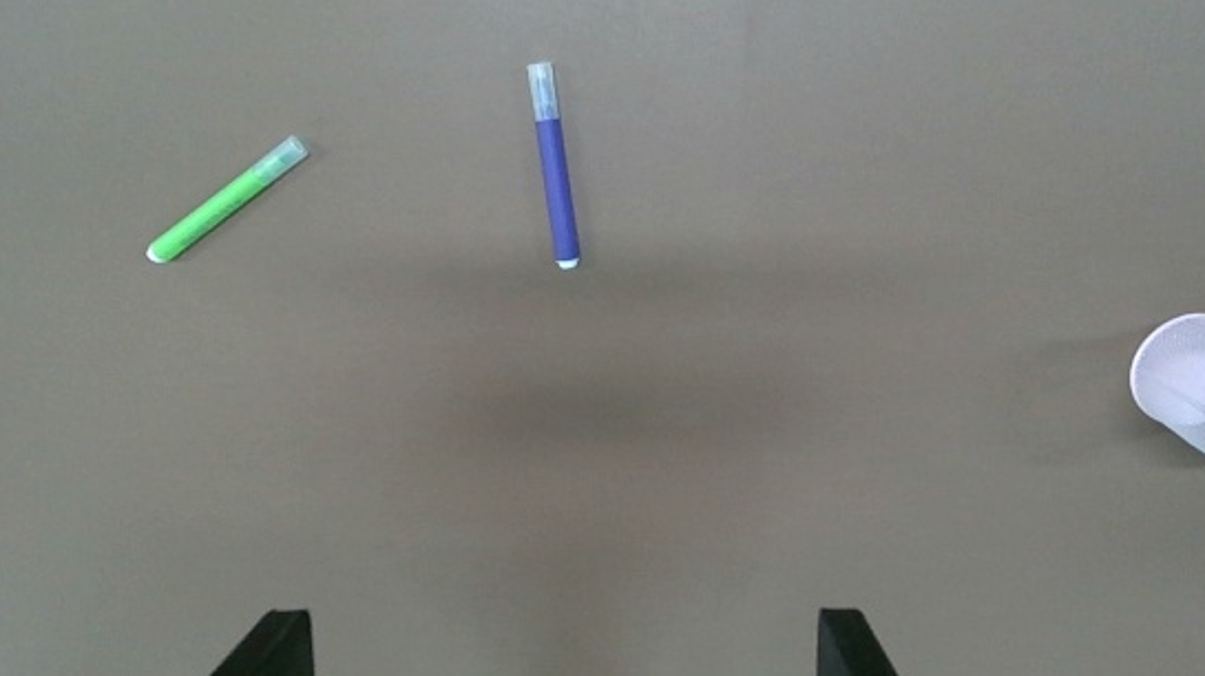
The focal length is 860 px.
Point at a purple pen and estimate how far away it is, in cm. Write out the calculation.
Location: (553, 166)
Opposite edges: (539, 62), (569, 267)
Size in pixels = √((569 - 539)² + (267 - 62)²) = 207 px
Physical size ≈ 13.0 cm
Distance from the camera = focal length × physical size / size in pixels = 860 × 13.0 / 207 = 54.0 cm
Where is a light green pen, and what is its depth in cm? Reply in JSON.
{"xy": [228, 202], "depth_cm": 55.9}
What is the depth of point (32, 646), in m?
0.68
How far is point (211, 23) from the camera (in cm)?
53.4
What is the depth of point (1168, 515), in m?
0.60
